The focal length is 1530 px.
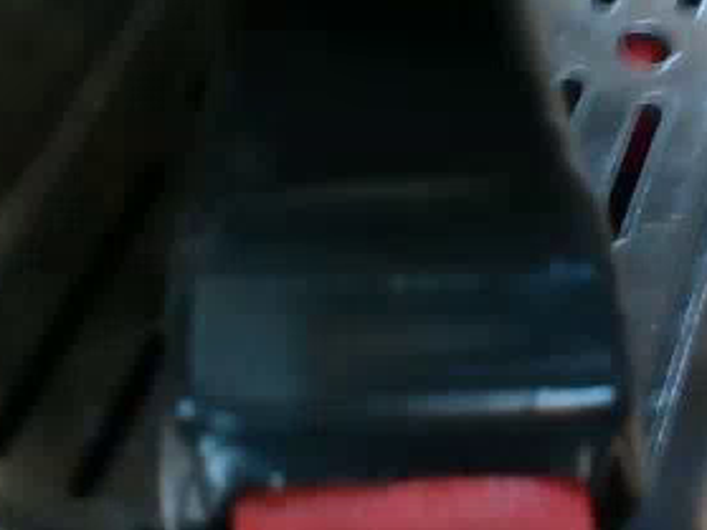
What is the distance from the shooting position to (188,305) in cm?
8.7

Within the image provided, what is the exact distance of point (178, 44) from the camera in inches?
11.55

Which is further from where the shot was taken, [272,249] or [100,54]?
[100,54]

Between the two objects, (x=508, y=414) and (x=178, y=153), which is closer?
(x=508, y=414)

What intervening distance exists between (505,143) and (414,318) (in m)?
0.014

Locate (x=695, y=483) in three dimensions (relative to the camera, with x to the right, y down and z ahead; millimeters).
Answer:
(55, 35, 250)

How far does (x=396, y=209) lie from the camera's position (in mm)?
89

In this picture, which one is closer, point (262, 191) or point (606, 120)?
point (262, 191)

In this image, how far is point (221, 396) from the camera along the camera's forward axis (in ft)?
0.275

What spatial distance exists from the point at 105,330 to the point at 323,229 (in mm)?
174

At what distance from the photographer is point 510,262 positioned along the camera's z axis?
88 mm

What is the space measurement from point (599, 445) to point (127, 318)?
17.9cm

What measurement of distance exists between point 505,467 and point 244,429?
0.015 metres

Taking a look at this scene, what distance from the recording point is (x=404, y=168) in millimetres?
91

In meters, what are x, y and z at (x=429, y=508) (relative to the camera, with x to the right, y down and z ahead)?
(0.004, 0.013, 0.083)

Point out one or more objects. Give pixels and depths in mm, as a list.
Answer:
- handle [391,232]: 88 mm

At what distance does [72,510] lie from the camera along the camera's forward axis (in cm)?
23.8

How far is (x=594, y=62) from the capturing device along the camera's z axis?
0.970 ft
